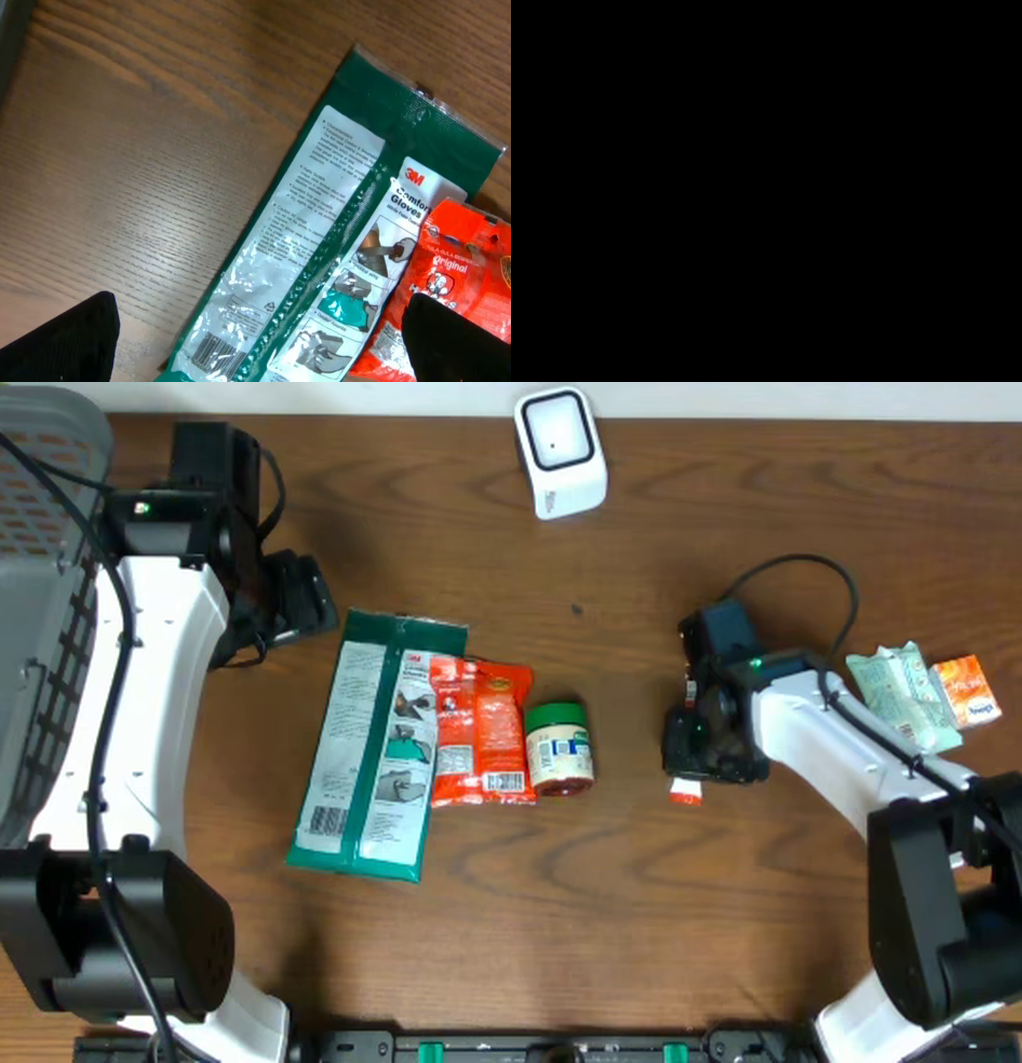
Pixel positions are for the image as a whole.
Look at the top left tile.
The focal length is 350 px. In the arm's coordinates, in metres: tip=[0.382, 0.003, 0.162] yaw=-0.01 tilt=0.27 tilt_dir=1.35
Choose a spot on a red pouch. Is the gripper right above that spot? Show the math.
Red pouch: at (472, 275)
Going straight down, the gripper lands at: (244, 189)
Gap right in the picture ≈ 0.163 m
Gap up in the picture ≈ -0.055 m
Picture right, in the arm's axes = (cos(yaw), sin(yaw)) = (cos(-0.01), sin(-0.01)) = (1.000, -0.010)
Picture up, in the arm's axes = (-sin(yaw), cos(yaw)) = (0.010, 1.000)
Move = gap right × picture right + gap up × picture up = 0.163 × (1.000, -0.010) + (-0.055) × (0.010, 1.000) = (0.162, -0.057) m
Goal = tip + move = (0.382, 0.003) + (0.162, -0.057) = (0.544, -0.054) m
Distance to move = √(0.162² + (-0.057)²) = 0.172 m
Lined up (within 0.02 m)? 0.172 ≥ 0.02, so no
